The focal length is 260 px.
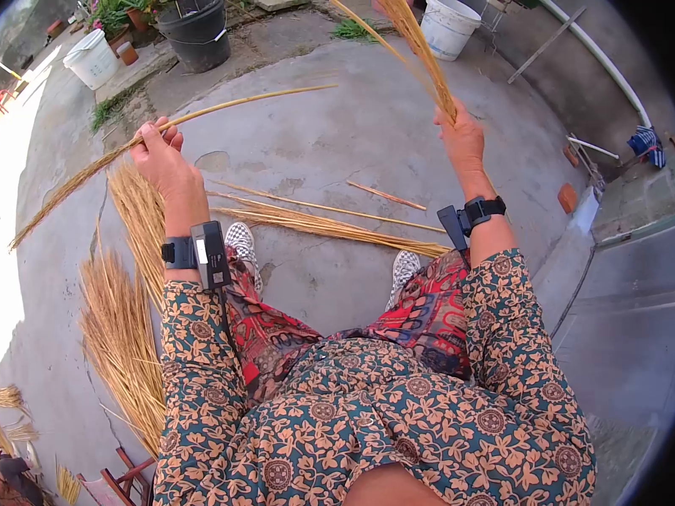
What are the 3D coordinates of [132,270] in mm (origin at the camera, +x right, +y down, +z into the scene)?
(-705, 56, 693)

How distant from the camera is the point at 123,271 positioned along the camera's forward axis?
2.259 feet

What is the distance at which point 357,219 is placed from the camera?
828mm

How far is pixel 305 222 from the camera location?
79.0cm

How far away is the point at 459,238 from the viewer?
36.4 cm

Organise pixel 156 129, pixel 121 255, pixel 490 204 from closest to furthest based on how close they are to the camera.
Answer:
pixel 156 129
pixel 490 204
pixel 121 255

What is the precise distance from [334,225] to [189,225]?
0.57 metres

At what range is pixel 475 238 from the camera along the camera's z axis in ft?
1.08

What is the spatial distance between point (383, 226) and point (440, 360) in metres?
0.53

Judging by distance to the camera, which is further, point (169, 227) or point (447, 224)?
point (447, 224)

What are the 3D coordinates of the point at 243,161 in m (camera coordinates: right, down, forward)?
(-0.323, -0.326, 0.832)

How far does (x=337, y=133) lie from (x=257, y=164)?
32.0 cm

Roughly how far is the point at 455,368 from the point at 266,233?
2.130 ft

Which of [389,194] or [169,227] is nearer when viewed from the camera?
[169,227]

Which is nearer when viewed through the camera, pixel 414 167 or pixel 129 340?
pixel 129 340

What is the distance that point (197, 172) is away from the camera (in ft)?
0.90

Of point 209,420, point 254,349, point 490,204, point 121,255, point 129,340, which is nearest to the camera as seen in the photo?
point 209,420

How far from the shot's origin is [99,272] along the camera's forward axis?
0.65 metres

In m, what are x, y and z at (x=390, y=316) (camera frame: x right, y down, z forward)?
(0.102, 0.120, 0.477)

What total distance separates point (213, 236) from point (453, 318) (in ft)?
1.16

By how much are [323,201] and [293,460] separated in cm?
75.6

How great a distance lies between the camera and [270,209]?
2.617 ft

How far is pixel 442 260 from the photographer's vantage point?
44.4 centimetres
